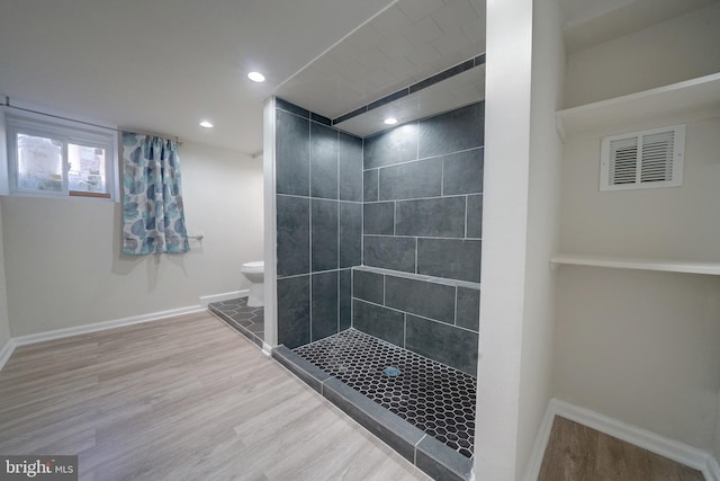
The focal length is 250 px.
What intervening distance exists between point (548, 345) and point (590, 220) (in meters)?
0.74

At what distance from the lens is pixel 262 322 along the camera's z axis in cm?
273

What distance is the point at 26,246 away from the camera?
2334 mm

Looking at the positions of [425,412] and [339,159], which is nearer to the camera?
[425,412]

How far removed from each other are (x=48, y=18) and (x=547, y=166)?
2589 millimetres

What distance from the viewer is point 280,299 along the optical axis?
214 centimetres

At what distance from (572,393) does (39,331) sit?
14.6 feet

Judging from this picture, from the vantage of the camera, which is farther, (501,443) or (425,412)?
(425,412)

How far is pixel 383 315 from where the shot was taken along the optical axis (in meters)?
2.42

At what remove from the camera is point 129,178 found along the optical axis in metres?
2.75

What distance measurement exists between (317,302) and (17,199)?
9.54ft

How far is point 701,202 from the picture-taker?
44.6 inches

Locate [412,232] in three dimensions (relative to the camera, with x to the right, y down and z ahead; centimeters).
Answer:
(51, -8, 241)

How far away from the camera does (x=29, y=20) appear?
130cm

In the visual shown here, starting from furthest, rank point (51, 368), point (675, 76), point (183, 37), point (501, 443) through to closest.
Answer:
point (51, 368), point (183, 37), point (675, 76), point (501, 443)

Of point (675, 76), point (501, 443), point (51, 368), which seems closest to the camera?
point (501, 443)

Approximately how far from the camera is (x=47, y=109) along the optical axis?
7.57 feet

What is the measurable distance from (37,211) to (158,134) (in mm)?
1316

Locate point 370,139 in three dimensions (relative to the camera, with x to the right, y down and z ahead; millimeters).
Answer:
(119, -1126, 2762)

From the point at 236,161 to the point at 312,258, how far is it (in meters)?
2.27

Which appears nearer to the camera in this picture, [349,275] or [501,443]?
[501,443]

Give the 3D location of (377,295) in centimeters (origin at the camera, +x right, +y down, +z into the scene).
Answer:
(17, 55, 248)

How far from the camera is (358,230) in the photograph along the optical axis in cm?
280
